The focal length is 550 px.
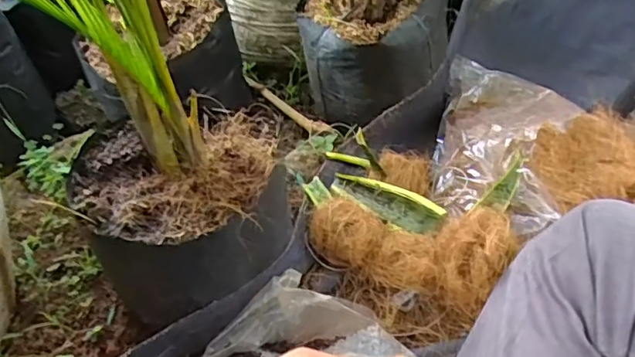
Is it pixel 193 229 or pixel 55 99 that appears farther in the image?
pixel 55 99

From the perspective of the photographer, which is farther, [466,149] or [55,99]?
[55,99]

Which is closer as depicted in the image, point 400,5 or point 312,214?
point 312,214

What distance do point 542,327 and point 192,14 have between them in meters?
0.581

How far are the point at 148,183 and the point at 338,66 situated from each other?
0.295 meters

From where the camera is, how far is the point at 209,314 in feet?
1.746

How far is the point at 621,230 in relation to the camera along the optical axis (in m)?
0.473

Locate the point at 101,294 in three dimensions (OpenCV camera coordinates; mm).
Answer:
(-244, 131, 616)

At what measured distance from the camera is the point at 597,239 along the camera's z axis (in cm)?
47.8

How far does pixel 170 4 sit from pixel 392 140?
36.5 centimetres

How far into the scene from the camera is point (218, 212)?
47.2 cm

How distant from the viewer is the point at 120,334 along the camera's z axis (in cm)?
56.4

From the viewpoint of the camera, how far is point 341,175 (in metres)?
0.681

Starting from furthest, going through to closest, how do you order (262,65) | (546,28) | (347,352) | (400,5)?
(262,65), (546,28), (400,5), (347,352)

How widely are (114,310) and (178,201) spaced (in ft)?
0.648

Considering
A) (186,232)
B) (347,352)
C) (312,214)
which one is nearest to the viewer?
(186,232)

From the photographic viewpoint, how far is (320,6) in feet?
2.390

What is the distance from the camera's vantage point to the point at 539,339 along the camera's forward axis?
1.514 ft

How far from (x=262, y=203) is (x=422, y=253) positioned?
19.6 centimetres

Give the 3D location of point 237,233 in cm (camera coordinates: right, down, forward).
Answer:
(-6.9, 4.7, 46.8)

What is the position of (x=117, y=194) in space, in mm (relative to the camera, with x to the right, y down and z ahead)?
(-186, 15, 508)

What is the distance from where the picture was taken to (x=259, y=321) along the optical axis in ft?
1.787

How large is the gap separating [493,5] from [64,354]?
730mm
